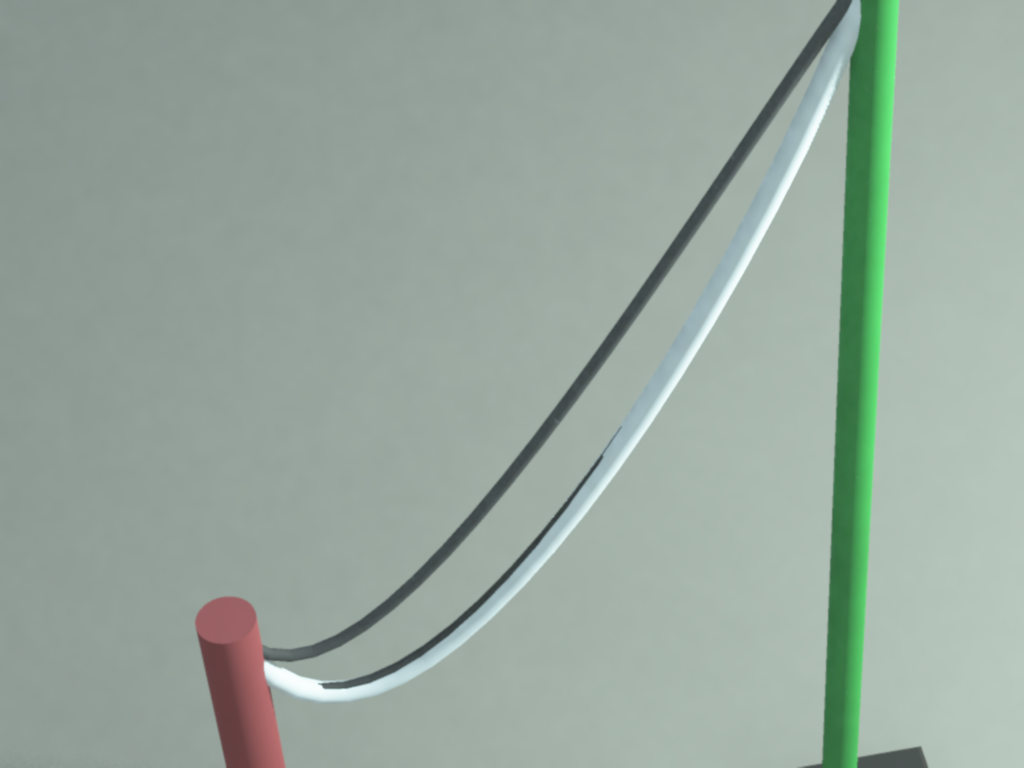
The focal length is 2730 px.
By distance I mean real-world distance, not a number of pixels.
The vector from the point at (246, 676) to the point at (241, 746) has a length of 0.04 m.
The camera sees the point at (246, 676) at a depth of 0.90 m.
The point at (104, 282) sits 1.29 m from the camera.
Of the point at (444, 654) and the point at (760, 491), the one in front from the camera's view is the point at (444, 654).
The depth of the point at (399, 272) exceeds that of the point at (241, 746) by 0.36 m.
